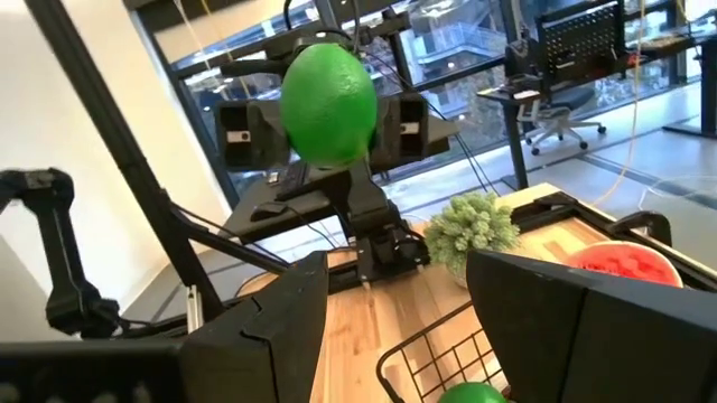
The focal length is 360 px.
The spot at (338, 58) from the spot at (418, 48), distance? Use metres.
3.48 m.
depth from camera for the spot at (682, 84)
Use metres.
3.53 m.
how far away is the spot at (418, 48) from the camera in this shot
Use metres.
3.42 m.
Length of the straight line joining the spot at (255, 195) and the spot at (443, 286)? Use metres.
0.90 m.
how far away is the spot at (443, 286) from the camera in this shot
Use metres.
0.62 m.
